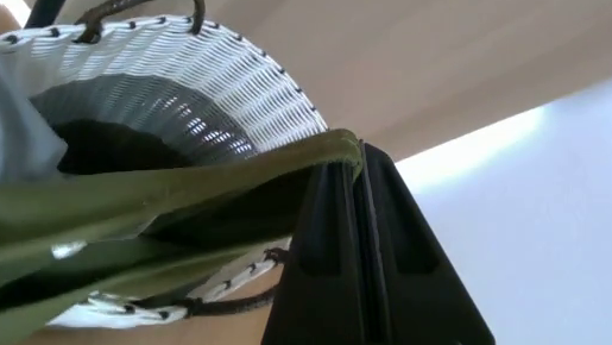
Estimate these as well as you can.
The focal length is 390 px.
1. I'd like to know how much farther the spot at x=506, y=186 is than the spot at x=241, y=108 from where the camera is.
11.2 centimeters
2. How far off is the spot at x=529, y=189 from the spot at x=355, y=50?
43.9 centimeters
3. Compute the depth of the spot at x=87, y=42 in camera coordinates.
39.9 centimeters
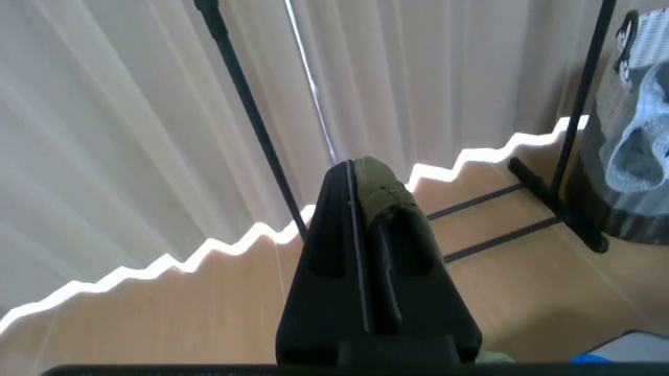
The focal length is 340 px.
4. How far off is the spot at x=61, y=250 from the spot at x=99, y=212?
21.7 centimeters
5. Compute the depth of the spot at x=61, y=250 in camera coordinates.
108.1 centimeters
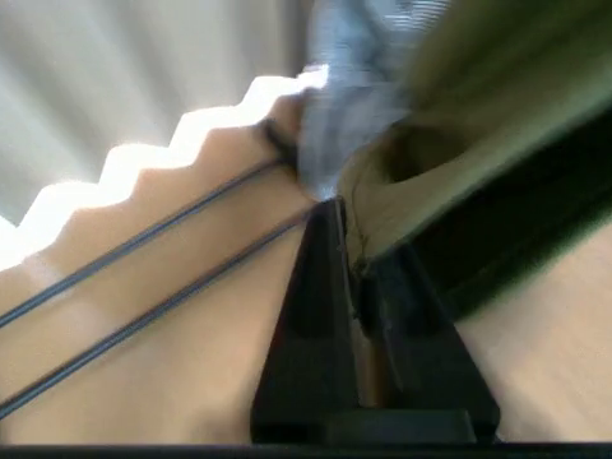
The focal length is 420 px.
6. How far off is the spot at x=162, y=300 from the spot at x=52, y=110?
38.8 centimeters
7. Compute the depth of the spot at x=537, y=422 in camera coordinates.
65.9 centimeters
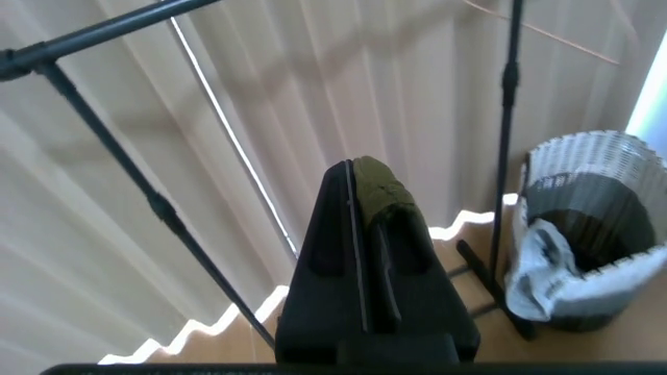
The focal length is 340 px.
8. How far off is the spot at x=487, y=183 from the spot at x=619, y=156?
37.5 centimeters
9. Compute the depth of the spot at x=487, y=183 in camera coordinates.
121.4 centimeters
